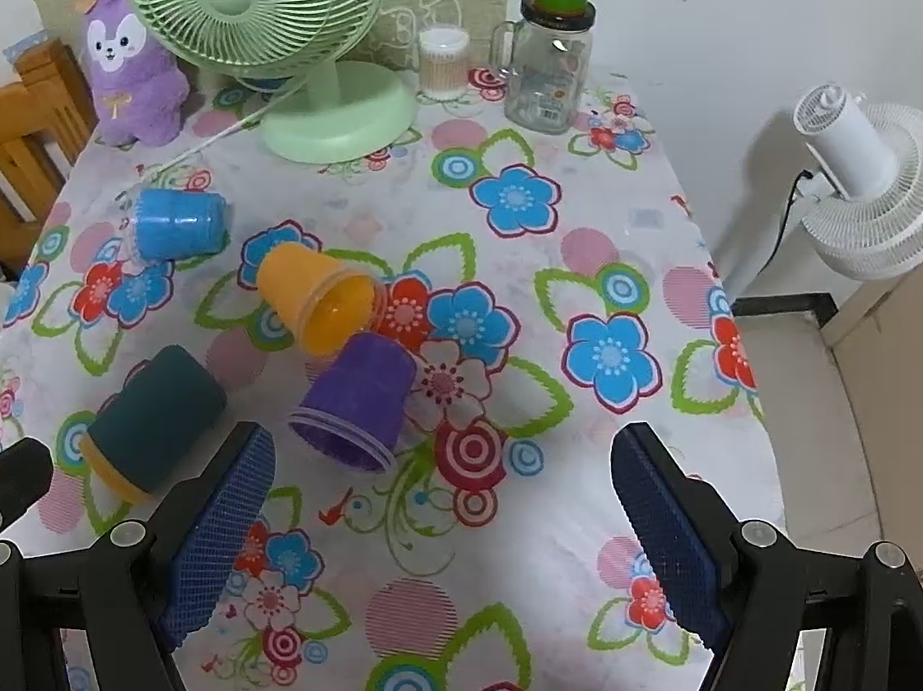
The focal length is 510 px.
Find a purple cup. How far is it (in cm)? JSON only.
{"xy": [356, 390], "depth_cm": 29.3}
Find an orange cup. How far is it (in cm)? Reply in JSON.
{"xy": [314, 293], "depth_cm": 32.1}
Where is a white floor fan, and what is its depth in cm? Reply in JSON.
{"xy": [873, 194], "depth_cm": 50.0}
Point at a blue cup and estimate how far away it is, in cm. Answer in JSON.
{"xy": [178, 224], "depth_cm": 39.0}
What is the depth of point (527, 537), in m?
0.303
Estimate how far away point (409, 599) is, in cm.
28.1
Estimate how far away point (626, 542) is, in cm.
29.7
